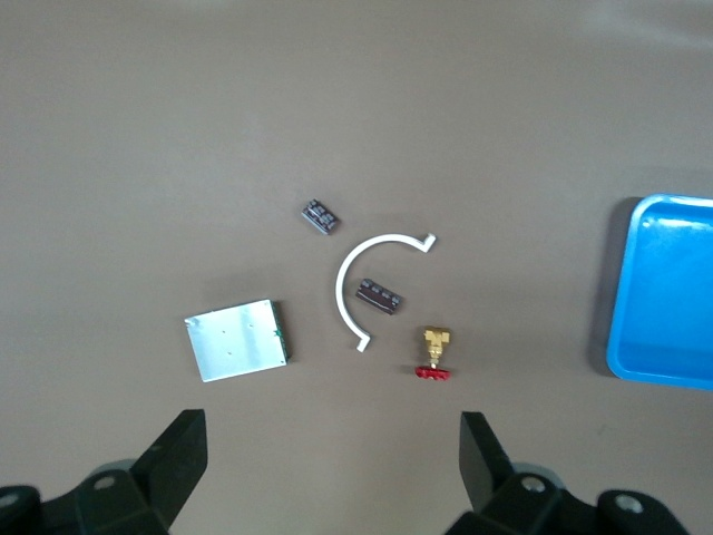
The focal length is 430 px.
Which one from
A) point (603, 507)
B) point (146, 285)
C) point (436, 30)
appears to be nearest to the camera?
point (603, 507)

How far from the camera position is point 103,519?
0.291 ft

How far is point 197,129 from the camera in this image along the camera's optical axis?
2.067 ft

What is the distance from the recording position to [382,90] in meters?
0.613

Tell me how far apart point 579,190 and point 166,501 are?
64.2cm

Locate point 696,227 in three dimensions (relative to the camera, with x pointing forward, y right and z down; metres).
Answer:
(0.610, 0.480, -0.063)

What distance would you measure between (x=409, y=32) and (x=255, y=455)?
0.672 metres

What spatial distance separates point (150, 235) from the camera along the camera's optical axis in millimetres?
650

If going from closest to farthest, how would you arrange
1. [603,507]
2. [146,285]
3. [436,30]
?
[603,507] < [436,30] < [146,285]

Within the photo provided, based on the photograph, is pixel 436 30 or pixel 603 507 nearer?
pixel 603 507

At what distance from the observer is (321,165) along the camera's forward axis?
628 mm

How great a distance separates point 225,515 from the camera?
69.2cm

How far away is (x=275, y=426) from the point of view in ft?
2.206

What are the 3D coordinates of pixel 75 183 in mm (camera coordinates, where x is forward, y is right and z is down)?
(646, -430, -134)

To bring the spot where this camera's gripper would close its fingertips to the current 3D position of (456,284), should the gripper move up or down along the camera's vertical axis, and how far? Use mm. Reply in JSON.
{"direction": "up", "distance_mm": 44}

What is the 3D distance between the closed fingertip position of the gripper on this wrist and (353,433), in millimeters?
537

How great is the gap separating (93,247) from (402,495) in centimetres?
61.4

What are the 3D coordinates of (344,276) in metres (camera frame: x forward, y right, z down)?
(0.643, -0.023, 0.007)

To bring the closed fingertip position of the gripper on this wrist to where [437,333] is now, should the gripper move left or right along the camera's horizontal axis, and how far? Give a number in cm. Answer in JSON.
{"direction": "right", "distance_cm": 12.1}

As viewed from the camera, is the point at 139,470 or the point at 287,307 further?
the point at 287,307

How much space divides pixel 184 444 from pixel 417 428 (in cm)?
57.9

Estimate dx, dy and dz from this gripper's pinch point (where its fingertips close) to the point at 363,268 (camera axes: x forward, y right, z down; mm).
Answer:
(476, 16, -68)

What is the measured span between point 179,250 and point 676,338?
0.748 meters

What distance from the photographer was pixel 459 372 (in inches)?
25.59

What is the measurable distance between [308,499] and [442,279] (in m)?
0.409

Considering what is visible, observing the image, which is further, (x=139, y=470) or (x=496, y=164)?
(x=496, y=164)

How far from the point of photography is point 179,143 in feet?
2.078
